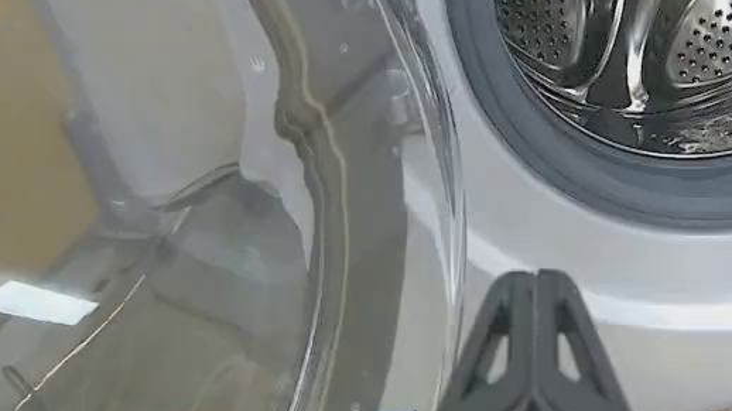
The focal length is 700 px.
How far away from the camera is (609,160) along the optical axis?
0.466 metres

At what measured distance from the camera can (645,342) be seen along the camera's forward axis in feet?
1.637

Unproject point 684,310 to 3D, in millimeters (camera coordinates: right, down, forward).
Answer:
(239, 80, 486)

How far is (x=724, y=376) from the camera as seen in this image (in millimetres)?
497

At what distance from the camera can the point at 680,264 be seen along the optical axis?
473 millimetres

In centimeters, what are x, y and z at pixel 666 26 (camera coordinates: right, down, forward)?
(33.7, -20.8, 74.9)

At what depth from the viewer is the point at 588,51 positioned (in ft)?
2.575

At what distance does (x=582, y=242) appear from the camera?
48.5 centimetres

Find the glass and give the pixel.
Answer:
(4,325)

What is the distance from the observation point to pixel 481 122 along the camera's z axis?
0.459m

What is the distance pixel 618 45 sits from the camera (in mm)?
773
